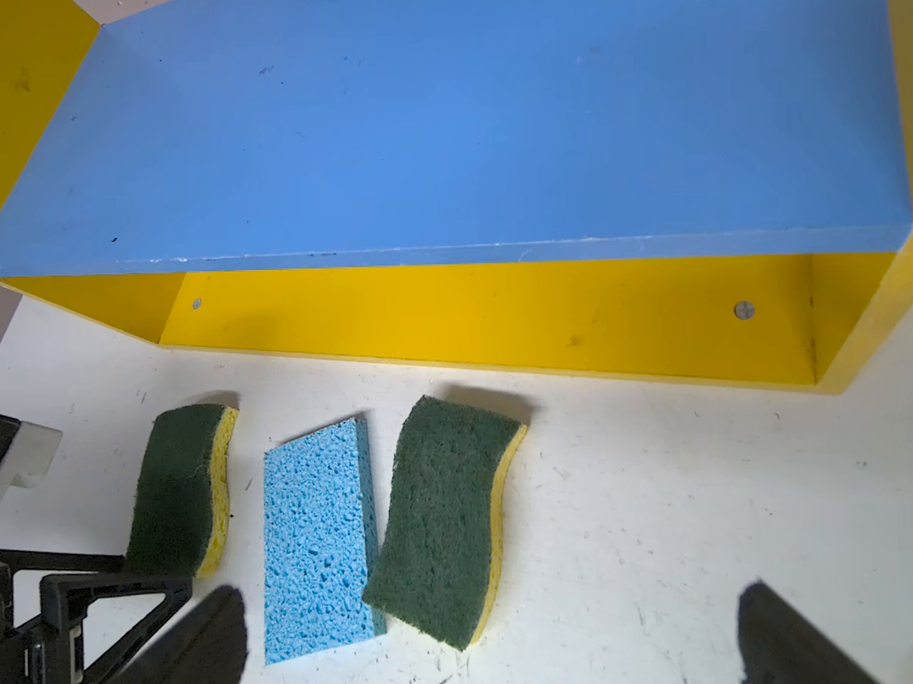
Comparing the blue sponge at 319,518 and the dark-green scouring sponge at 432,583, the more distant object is the blue sponge.
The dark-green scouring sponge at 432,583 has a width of 0.066 meters.
